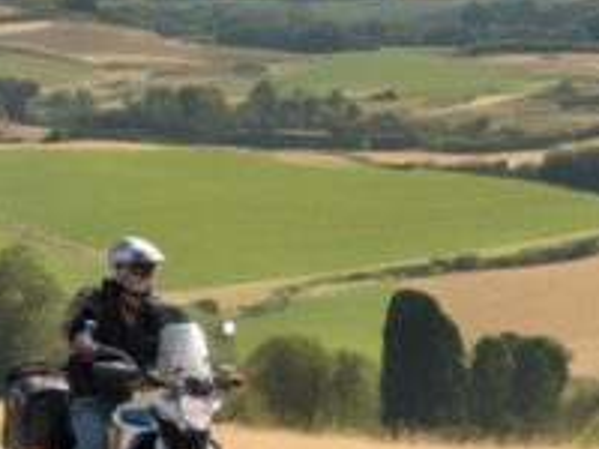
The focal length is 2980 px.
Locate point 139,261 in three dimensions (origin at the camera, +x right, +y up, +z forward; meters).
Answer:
(-1.25, -0.29, 23.73)

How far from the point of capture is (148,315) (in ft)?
78.6

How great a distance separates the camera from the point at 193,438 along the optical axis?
900 inches

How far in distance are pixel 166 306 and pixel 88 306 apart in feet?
2.00

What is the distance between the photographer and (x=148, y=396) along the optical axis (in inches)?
928

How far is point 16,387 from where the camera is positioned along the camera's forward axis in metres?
24.9

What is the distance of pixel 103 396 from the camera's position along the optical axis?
23.9 m

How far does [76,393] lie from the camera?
24.0 meters

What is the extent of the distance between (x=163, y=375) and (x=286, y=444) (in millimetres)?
25664

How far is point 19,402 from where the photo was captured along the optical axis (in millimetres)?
24723

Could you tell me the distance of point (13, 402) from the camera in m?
24.9

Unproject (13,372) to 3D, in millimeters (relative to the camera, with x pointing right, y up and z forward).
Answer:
(-2298, -1195, 24578)

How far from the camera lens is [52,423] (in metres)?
24.4

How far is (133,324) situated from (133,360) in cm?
29

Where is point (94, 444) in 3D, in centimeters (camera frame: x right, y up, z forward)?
(-160, -173, 2389)
